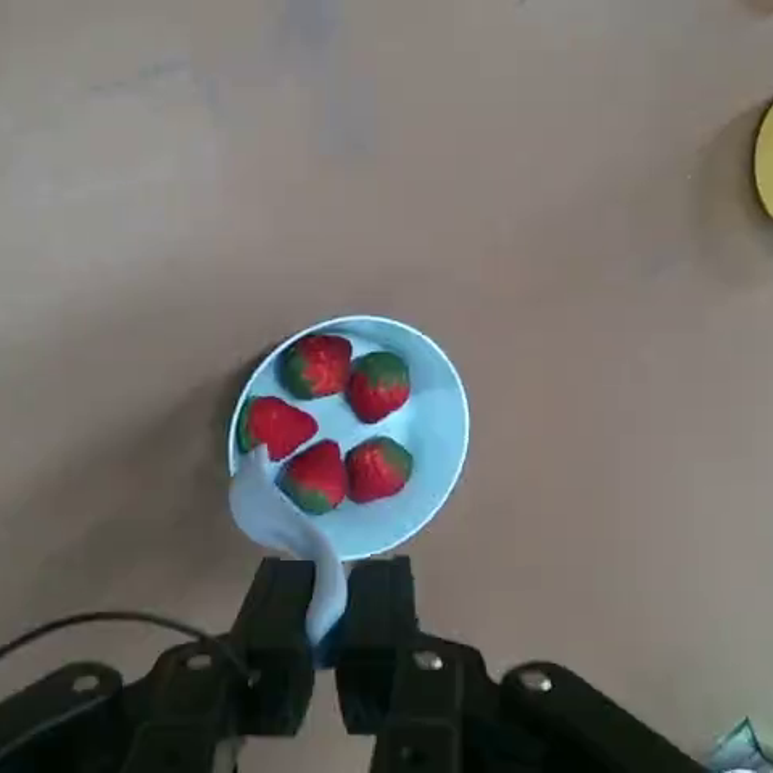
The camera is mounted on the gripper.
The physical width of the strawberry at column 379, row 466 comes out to 3.5 cm.
